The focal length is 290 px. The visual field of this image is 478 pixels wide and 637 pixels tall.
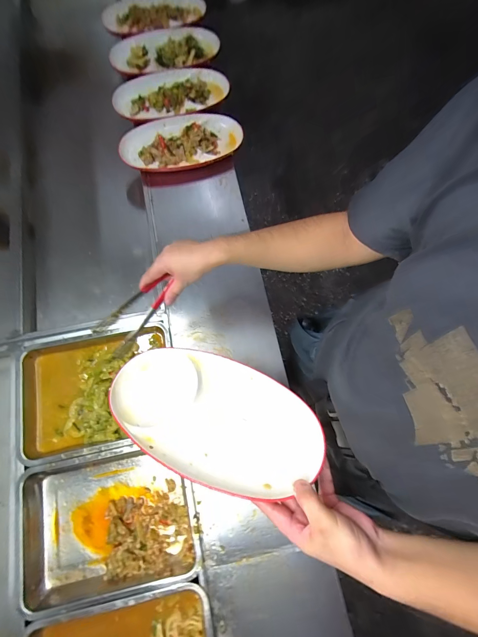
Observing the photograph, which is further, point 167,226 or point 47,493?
point 167,226

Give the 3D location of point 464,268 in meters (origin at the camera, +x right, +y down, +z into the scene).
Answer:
(0.177, -0.040, 0.227)

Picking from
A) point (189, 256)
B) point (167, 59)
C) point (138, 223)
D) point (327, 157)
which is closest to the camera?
point (189, 256)

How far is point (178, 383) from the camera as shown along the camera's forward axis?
1.565 ft

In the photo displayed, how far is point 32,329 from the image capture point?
0.71 meters

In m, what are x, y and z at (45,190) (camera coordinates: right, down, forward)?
(-0.612, -0.405, 0.918)

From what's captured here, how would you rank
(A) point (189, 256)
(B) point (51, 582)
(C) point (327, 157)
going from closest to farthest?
(A) point (189, 256) < (B) point (51, 582) < (C) point (327, 157)

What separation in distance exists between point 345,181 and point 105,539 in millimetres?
1866

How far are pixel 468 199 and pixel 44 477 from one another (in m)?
0.83

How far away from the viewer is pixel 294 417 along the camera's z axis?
418 mm

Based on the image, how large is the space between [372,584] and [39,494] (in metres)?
0.65

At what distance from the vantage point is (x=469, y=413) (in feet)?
0.76

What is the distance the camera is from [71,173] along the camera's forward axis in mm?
930

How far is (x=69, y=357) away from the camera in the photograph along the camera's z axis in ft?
2.26

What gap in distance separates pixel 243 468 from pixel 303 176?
1.58m

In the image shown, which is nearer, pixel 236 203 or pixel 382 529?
pixel 382 529

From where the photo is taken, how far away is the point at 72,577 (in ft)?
1.89

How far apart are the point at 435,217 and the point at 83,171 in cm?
103.9

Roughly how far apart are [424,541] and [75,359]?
2.345 feet

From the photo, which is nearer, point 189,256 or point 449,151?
point 449,151

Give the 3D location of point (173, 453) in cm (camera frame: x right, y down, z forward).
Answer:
(-9.4, 19.3, 41.5)

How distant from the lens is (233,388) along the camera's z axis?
46.3 centimetres

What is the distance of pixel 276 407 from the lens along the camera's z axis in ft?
1.43
